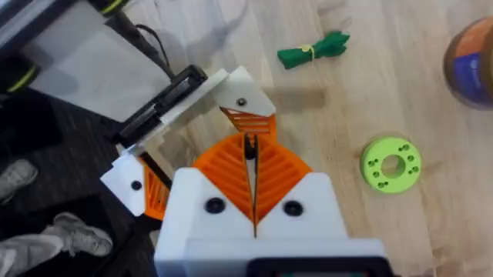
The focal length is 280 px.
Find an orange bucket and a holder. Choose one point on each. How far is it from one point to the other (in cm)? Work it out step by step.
Orange bucket: pixel (471, 61), depth ≈ 36.6 cm
Holder: pixel (394, 184), depth ≈ 43.5 cm
Gap in the image plane ≈ 18.4 cm
Depth gap = 43.5 - 36.6 = 6.9 cm
Distance = √(gap in the image plane² + depth gap²) = √(18.4² + 6.9²) = 19.7 cm
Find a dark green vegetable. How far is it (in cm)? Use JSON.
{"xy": [312, 48], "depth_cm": 40.2}
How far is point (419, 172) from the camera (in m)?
0.453
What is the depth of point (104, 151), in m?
1.339
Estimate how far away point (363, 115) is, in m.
0.440
